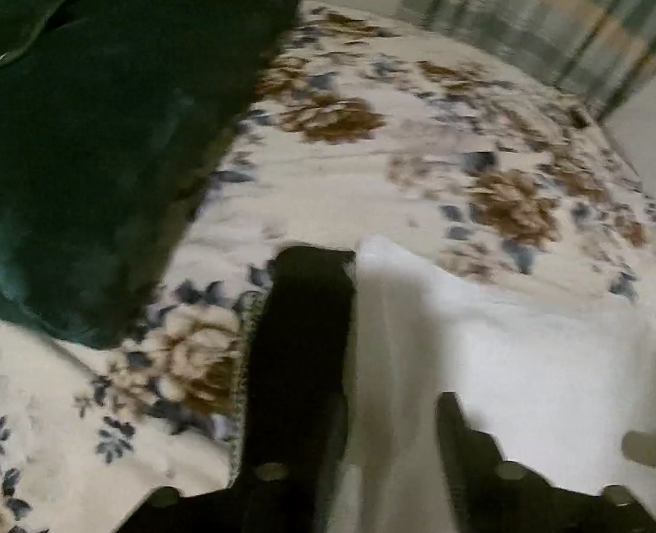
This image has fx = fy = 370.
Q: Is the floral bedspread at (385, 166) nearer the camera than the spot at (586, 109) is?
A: Yes.
